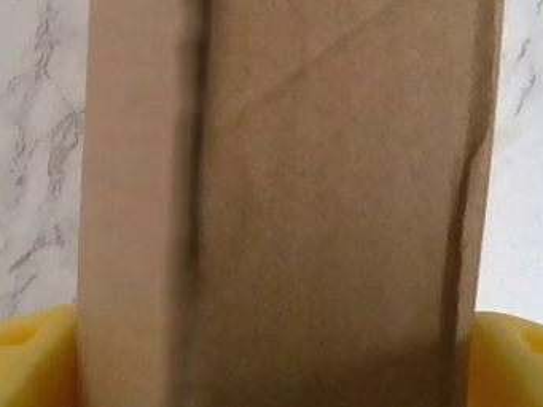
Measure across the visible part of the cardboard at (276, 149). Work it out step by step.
True size ≈ 5.5 cm
Opposite edges: (85, 140), (489, 160)
Size in pixels = √((489 - 85)² + (160 - 140)²) = 404 px
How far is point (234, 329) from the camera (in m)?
0.08
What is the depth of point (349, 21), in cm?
7.6
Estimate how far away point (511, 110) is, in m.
0.23
